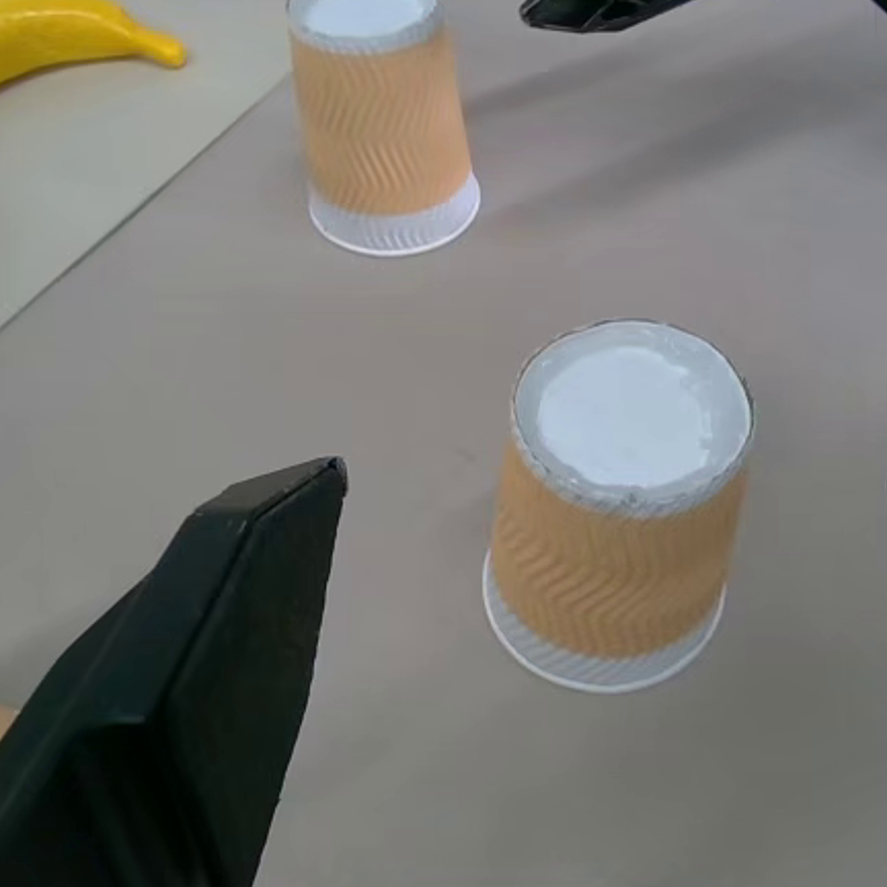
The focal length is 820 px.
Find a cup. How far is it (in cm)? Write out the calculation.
Pixel: (395, 191)
Endpoints: (301, 121), (459, 100)
Span in pixels = √((459 - 301)² + (121 - 100)²) = 159 px
Physical span ≈ 5.8 cm
Distance = focal length × physical span / span in pixels = 820 × 5.8 / 159 = 29.9 cm
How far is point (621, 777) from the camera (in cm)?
20.4
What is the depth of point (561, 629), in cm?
20.6
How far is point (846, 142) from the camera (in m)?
0.364
